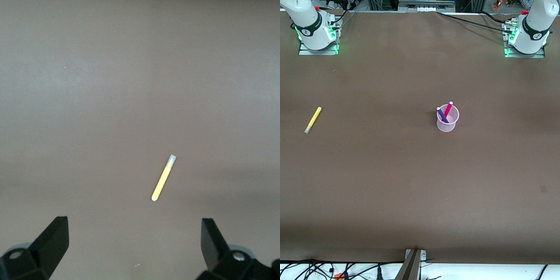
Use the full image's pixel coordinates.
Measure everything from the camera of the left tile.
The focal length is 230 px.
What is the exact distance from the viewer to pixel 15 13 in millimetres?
570

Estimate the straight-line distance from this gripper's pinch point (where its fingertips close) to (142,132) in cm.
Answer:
42.9

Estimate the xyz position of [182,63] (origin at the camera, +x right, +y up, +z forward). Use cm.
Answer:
(10.7, 19.0, 55.8)

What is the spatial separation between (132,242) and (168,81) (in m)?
0.44

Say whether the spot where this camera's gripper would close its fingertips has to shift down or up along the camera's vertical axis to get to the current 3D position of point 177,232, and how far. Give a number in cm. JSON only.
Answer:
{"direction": "down", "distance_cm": 19.4}

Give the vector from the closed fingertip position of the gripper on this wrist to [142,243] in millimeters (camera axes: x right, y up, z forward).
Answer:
(10, -229, 460)

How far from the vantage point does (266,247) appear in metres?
0.60

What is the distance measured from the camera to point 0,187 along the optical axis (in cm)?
62.8

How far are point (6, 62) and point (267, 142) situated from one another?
70.0 centimetres

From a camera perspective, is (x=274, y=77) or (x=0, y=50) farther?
(x=0, y=50)

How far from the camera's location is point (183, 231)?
61.2cm

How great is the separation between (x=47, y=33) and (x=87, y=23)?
0.10m

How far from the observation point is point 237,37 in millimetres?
541

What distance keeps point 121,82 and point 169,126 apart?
167 mm

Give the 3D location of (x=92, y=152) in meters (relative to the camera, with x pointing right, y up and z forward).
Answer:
(-0.123, -0.031, 0.600)

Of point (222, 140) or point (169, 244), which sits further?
point (169, 244)

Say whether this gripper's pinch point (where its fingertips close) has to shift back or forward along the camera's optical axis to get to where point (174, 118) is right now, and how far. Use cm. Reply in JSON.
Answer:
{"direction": "forward", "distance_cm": 41.2}

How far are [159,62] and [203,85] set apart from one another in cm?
12.5

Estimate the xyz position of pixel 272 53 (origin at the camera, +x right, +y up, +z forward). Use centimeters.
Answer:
(32.8, 21.5, 54.0)

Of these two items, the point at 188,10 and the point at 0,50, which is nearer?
the point at 188,10

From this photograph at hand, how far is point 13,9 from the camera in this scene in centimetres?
56.9

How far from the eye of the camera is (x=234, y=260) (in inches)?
3.88

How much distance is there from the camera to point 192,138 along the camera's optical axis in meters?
0.58

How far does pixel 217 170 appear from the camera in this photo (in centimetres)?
58.4

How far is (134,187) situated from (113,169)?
72mm
